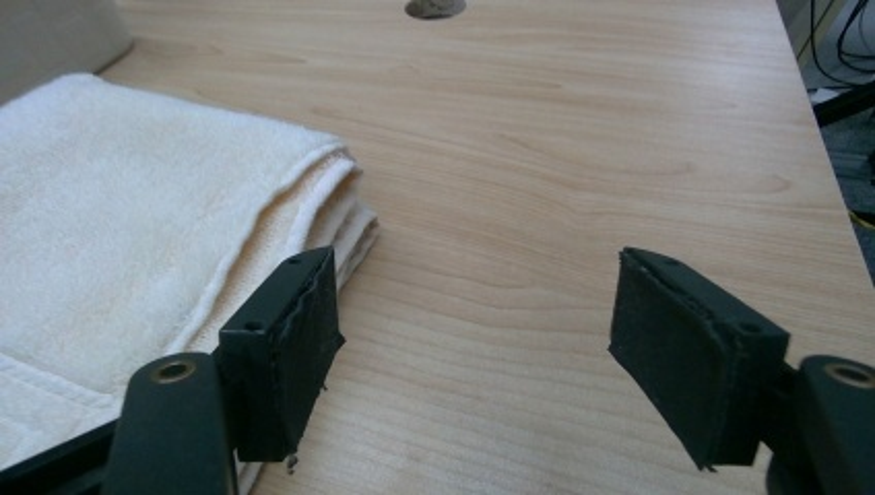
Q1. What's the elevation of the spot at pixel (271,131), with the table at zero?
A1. 5.2 cm.

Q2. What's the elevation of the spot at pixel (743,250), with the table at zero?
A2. 0.0 cm.

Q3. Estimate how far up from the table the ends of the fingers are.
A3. 5.9 cm.

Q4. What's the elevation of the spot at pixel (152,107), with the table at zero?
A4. 5.7 cm.

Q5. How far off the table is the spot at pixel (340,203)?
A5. 3.6 cm.

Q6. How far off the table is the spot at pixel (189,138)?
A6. 5.3 cm.

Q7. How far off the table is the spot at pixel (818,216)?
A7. 0.0 cm.

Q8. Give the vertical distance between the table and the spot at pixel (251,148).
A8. 5.1 cm.

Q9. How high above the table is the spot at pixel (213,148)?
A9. 5.1 cm.

